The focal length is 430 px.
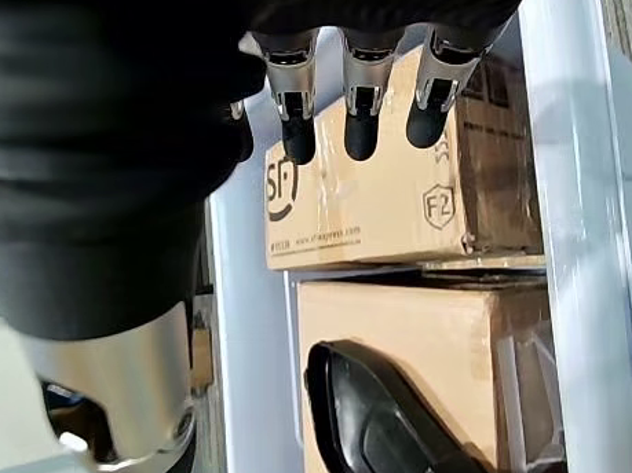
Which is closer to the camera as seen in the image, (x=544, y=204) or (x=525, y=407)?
(x=544, y=204)

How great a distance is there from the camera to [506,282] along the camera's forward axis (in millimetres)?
295

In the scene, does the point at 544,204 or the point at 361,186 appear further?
the point at 361,186

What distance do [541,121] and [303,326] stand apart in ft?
1.111

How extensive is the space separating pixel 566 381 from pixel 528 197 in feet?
0.486

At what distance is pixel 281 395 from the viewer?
1.607 feet

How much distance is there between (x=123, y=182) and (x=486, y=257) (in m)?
0.246

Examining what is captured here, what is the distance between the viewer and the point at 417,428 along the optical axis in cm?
30.5

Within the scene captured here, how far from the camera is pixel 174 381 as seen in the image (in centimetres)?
7.4

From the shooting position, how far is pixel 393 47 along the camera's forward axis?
4.94 inches

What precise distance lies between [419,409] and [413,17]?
0.296 metres

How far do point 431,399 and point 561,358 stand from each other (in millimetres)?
177

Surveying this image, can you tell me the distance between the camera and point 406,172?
0.279m

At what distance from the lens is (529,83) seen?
16.4cm

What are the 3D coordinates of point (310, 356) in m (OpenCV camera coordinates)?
(-0.004, 0.108, 0.393)

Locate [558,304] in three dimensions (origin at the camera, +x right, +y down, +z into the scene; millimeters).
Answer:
(90, 25, 158)

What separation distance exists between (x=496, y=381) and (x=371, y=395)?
0.102 meters

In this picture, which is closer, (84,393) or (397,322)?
(84,393)

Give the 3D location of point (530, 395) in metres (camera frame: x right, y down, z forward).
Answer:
(0.144, 0.106, 0.287)

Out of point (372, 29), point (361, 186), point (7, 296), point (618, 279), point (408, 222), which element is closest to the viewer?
point (7, 296)

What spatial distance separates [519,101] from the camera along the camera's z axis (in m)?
0.283

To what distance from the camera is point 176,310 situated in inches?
2.67

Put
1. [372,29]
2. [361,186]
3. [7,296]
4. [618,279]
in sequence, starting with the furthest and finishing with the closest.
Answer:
[361,186] > [618,279] > [372,29] > [7,296]
